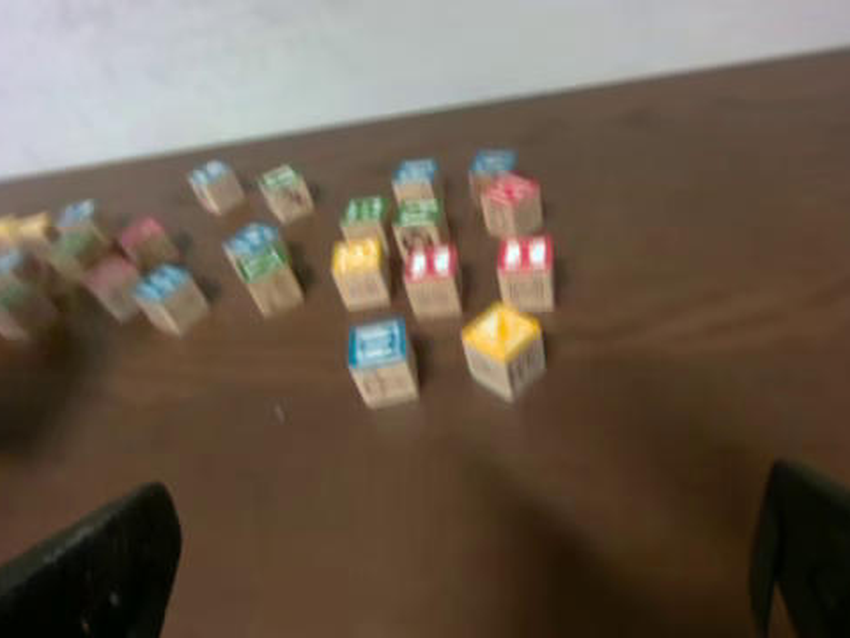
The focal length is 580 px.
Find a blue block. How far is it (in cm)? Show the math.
Pixel: (378, 339)
Edges: (349, 349), (407, 339)
Size in the image = sqrt((407 - 349)**2 + (349 - 339)**2) = 59 px
Real size ~ 3.1 cm
Distance from the camera = focal length * real size / size in the image = 580 * 3.1 / 59 = 30.5 cm
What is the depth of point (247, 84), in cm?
57.3
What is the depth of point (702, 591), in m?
0.215
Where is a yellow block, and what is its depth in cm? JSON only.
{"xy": [503, 330], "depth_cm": 29.1}
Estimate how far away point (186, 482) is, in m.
0.296
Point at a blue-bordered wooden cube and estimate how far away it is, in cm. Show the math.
Pixel: (216, 185)
Edges: (205, 165), (229, 209)
Size in the image = sqrt((229 - 205)**2 + (209 - 165)**2) = 50 px
Real size ~ 4.1 cm
Distance from the camera = focal length * real size / size in the image = 580 * 4.1 / 50 = 47.6 cm
